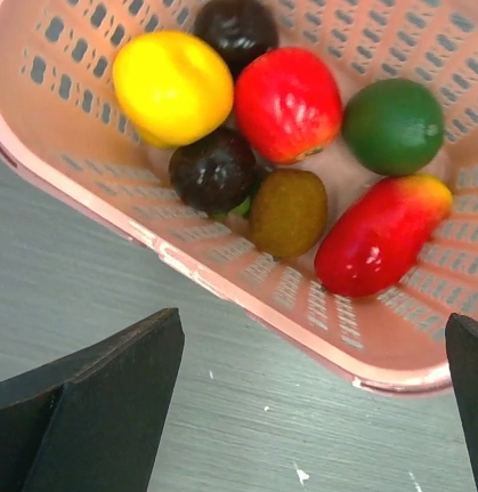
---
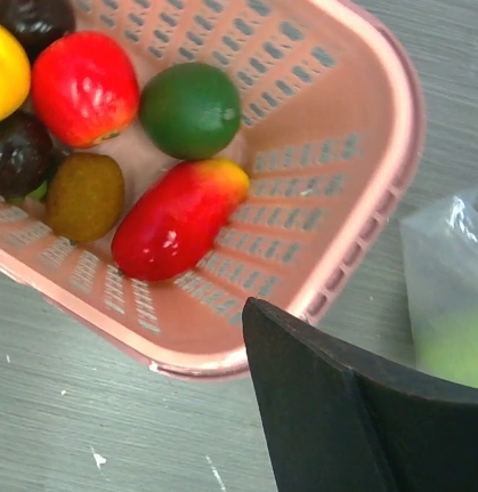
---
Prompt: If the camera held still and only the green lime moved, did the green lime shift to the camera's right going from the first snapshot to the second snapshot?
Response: no

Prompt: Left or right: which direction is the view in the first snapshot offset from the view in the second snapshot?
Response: left

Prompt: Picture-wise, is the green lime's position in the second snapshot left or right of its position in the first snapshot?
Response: left

